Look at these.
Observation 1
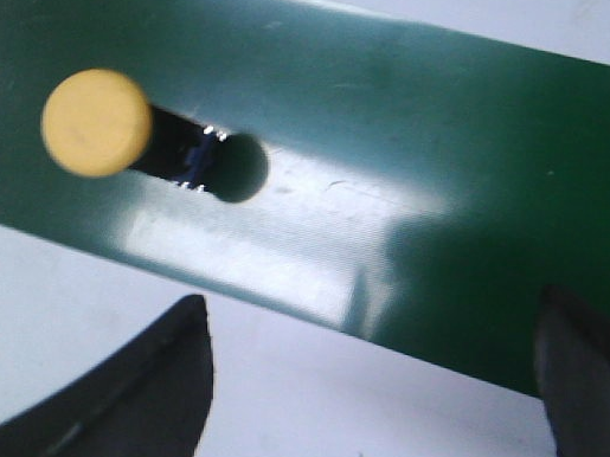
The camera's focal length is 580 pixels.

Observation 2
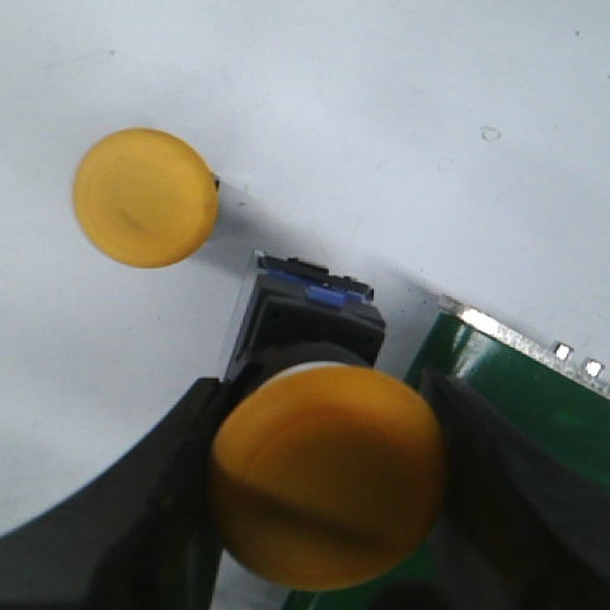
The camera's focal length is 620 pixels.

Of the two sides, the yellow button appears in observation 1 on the left.
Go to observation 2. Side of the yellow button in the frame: left.
